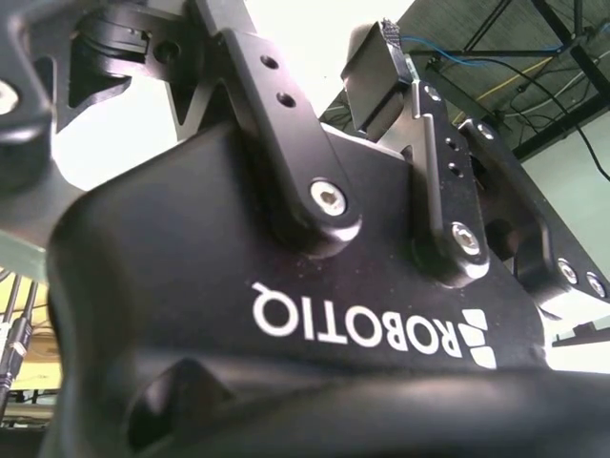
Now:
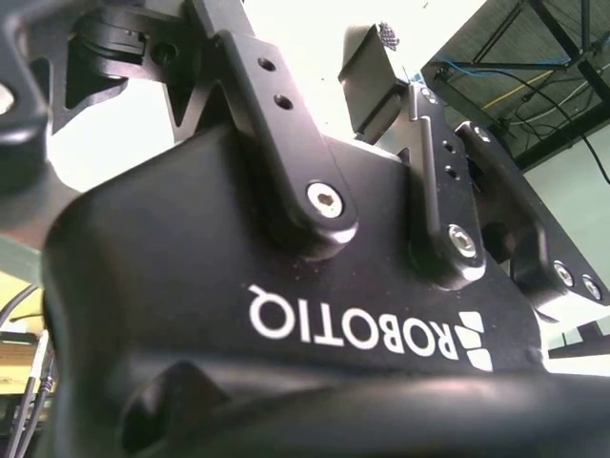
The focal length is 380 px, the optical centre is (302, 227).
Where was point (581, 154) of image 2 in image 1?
[576, 145]
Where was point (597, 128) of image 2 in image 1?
[591, 118]
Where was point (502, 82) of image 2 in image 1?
[496, 72]
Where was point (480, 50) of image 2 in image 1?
[472, 38]
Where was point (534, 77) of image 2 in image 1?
[529, 67]
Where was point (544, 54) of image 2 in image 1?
[539, 43]
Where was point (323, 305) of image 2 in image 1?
moved
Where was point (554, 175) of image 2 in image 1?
[549, 167]
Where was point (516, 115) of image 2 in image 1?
[511, 107]
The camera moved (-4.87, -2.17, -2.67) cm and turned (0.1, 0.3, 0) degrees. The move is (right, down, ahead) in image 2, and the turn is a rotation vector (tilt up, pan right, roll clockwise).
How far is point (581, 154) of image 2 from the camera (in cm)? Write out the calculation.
Match in image 1: (576, 145)
Lens distortion: small
Corrected for the turn = (576, 145) rotated by (-0.1, -0.3, 0) degrees = (573, 146)
Parallax in x = 573 - 581 = -8 px, too small to triangulate
Depth by eye: about 138.5 cm
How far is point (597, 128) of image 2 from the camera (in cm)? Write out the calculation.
Match in image 1: (591, 118)
Lens distortion: small
Corrected for the turn = (591, 118) rotated by (-0.1, -0.3, 0) degrees = (588, 119)
Parallax in x = 588 - 597 = -9 px, too small to triangulate
Depth by eye: about 133.3 cm
